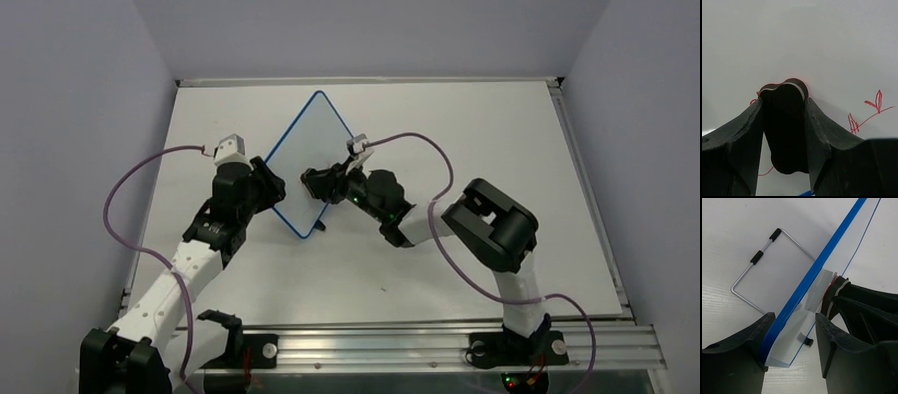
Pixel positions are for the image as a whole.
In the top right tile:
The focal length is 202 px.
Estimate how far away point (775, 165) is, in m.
0.154
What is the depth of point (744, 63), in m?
0.158
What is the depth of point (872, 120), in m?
0.168
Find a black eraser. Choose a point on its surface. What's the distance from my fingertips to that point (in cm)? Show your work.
Where the fingertips would meet: pixel (784, 103), depth ≈ 14.9 cm
Black eraser: pixel (783, 131), depth ≈ 14.8 cm
Ahead = object depth − fingertip depth = 14.8 − 14.9 = -0.1 cm
Right of the fingertips ≈ -0.1 cm
Down from the fingertips ≈ 2.1 cm
Straight-line distance = √(ahead² + right² + down²) = √((-0.1)² + (-0.1)² + 2.1²) = 2.1 cm
